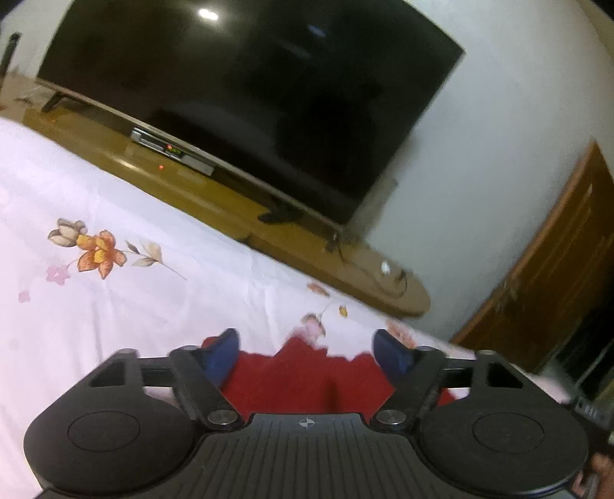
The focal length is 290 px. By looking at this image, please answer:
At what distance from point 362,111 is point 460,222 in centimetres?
69.9

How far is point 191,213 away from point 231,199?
0.534 feet

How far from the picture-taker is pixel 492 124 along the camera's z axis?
884 mm

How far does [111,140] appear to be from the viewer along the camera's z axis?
22.76 inches

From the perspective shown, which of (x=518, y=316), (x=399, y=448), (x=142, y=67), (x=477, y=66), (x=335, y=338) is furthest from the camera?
(x=518, y=316)

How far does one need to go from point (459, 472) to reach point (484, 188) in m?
1.260

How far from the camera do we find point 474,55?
0.746 metres

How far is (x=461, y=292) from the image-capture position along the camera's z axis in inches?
48.49

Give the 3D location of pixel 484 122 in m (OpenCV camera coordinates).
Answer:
(0.710, -0.563, 0.881)

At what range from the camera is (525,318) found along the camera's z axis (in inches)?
45.38

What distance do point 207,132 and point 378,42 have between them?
1.640ft

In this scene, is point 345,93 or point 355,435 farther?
point 345,93

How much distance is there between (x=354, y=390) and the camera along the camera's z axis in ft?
0.745

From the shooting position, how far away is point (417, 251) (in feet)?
3.698

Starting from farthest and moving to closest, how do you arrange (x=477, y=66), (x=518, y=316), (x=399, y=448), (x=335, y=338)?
(x=518, y=316), (x=477, y=66), (x=335, y=338), (x=399, y=448)

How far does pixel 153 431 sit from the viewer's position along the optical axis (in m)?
0.049

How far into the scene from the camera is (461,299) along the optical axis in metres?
1.251

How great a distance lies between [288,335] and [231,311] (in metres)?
0.056

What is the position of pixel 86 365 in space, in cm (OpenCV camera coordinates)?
(-12.2, 5.7, 11.6)

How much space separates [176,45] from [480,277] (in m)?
1.489

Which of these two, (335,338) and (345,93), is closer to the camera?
(335,338)

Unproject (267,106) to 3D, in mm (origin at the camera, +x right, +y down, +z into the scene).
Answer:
(-97, -382, 624)
